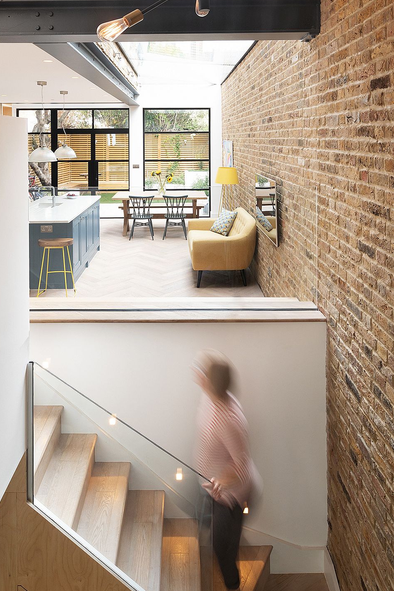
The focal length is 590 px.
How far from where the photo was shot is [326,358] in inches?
147

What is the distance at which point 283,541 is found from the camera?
389 centimetres

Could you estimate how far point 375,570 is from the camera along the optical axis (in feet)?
8.93

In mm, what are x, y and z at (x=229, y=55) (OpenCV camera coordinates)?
(405, -3019, 7495)

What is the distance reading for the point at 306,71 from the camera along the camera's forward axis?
3895mm

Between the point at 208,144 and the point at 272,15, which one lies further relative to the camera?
the point at 208,144

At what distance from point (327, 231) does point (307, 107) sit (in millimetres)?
954

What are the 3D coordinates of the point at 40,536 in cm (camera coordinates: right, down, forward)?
(-82, 126, 307)

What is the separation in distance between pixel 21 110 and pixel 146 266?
8.74 m

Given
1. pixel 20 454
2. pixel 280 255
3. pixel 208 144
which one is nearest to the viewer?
pixel 20 454

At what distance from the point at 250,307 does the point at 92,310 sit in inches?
41.8

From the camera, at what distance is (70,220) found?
255 inches

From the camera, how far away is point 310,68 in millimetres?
3792

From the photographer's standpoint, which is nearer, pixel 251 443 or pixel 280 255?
pixel 251 443

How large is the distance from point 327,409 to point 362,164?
1.68m

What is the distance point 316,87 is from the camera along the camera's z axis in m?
3.64

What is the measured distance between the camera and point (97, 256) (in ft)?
26.4

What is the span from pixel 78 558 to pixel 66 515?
0.25m

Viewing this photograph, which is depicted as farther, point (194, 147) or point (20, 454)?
point (194, 147)

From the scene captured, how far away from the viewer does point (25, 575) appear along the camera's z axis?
3150 millimetres

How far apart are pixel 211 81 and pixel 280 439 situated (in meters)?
8.91

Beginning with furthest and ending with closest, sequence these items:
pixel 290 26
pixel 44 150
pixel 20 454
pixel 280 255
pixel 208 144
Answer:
1. pixel 208 144
2. pixel 44 150
3. pixel 280 255
4. pixel 290 26
5. pixel 20 454

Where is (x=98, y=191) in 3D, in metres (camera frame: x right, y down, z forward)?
(-2.24, -2.35, 13.37)
